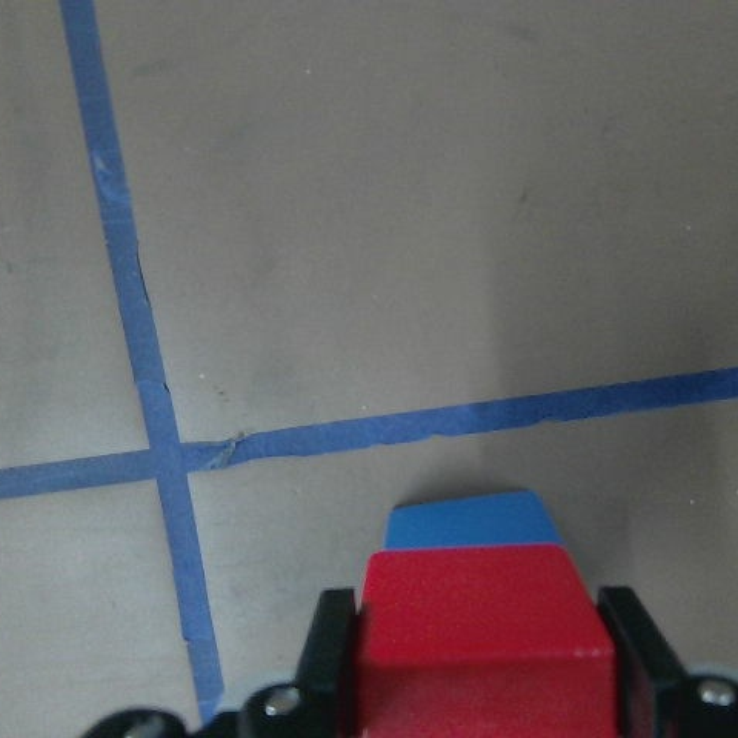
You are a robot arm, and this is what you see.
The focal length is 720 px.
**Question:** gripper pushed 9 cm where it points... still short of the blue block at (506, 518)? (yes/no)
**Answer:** No.

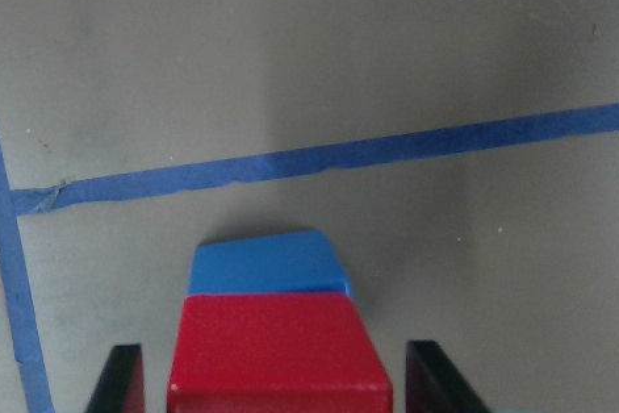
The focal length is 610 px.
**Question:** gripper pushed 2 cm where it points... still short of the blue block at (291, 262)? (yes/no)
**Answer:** Yes.

